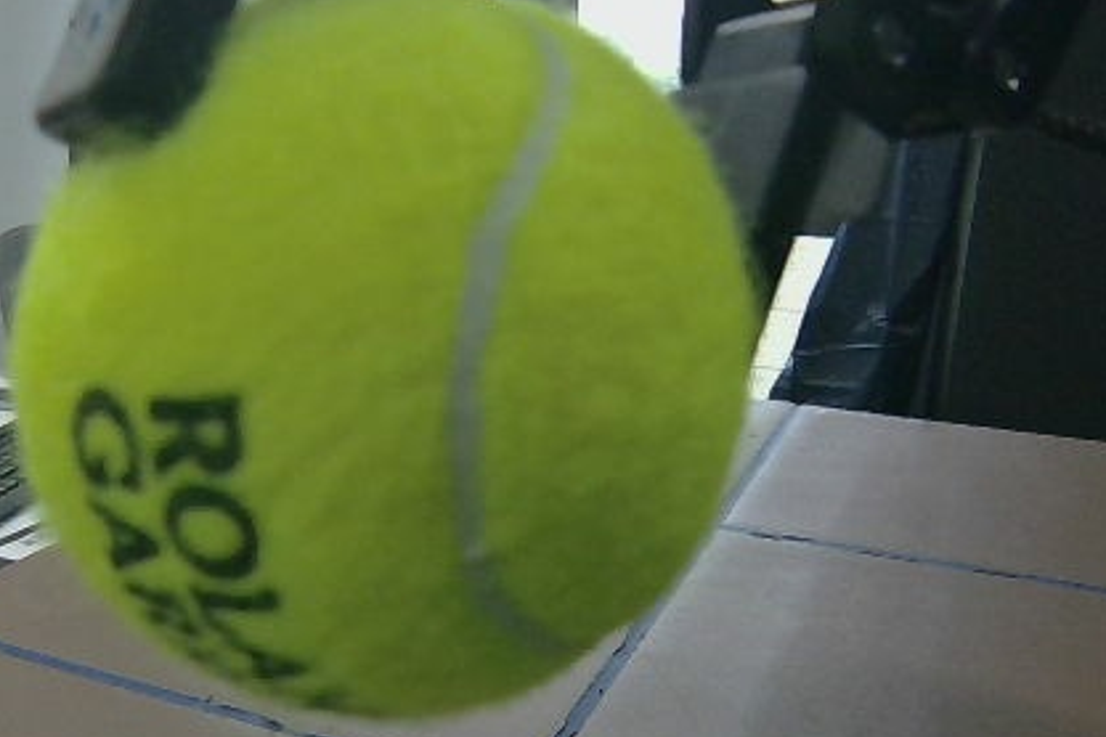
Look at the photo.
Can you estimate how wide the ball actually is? about 3.3 inches
